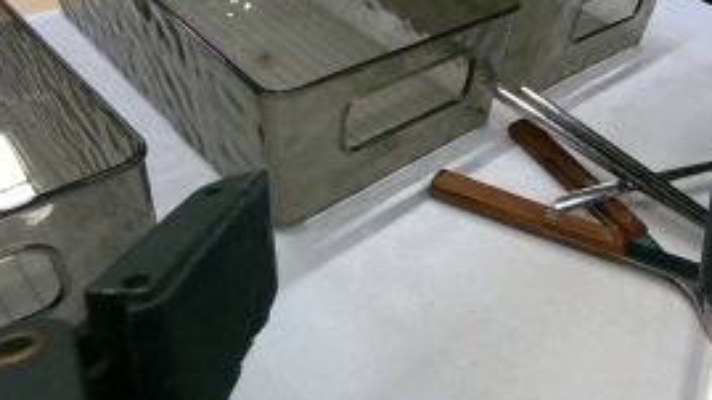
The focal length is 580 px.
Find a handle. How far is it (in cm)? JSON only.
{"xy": [461, 192], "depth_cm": 28.2}
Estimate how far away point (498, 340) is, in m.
0.233
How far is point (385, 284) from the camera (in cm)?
24.6
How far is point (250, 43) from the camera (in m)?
0.374
